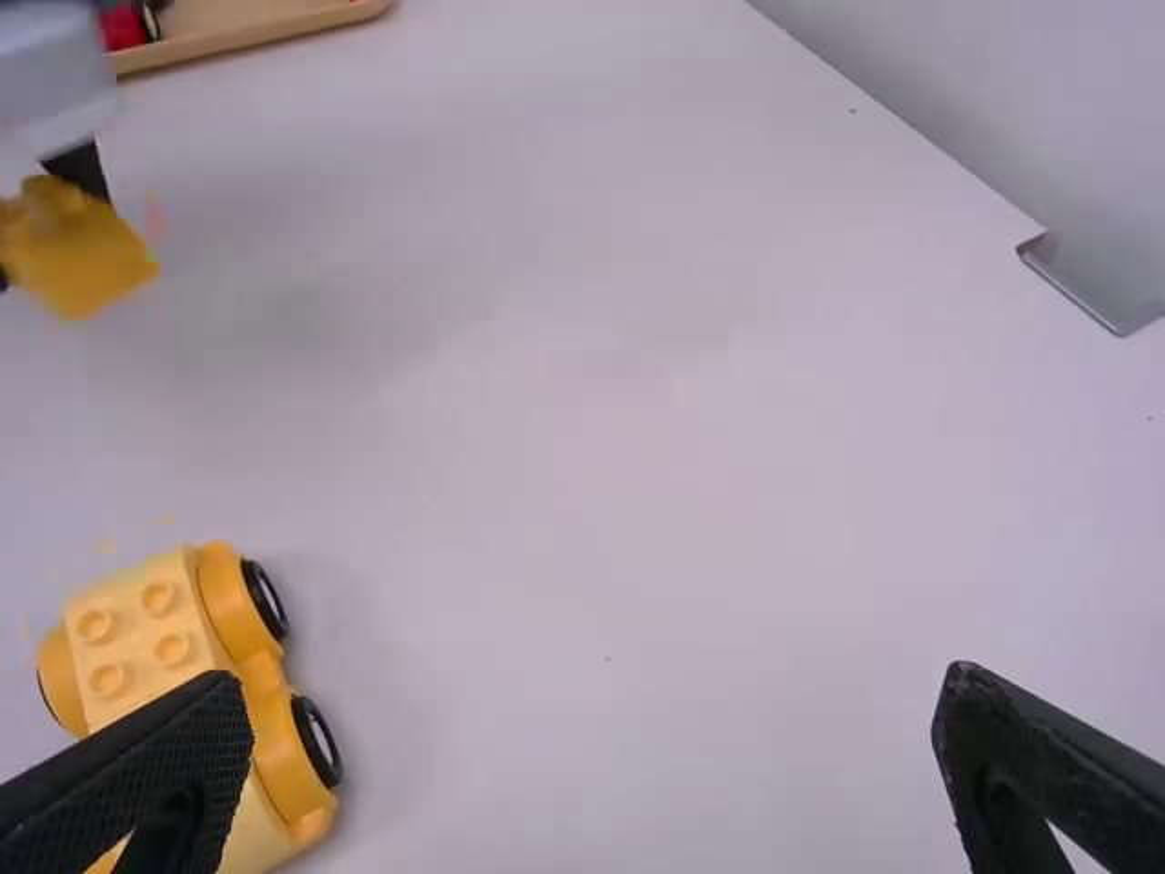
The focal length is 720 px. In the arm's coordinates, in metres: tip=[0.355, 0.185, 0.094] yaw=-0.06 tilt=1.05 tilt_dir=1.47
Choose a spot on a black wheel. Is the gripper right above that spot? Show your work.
Black wheel: pixel (314, 729)
Where the gripper would land: (564, 826)
Error right in the picture ≈ -0.069 m
Error up in the picture ≈ 0.022 m
Picture right, in the arm's axes = (cos(yaw), sin(yaw)) = (cos(-0.06), sin(-0.06)) = (0.998, -0.060)
Picture up, in the arm's axes = (-sin(yaw), cos(yaw)) = (0.060, 0.998)
Move = error right × picture right + error up × picture up = -0.069 × (0.998, -0.060) + 0.022 × (0.060, 0.998) = (-0.068, 0.026) m
New position = tip + move = (0.355, 0.185) + (-0.068, 0.026) = (0.287, 0.211) m
Distance to move = √((-0.068)² + 0.026²) = 0.073 m
Lined up (within 0.02 m)? 0.073 ≥ 0.02, so no
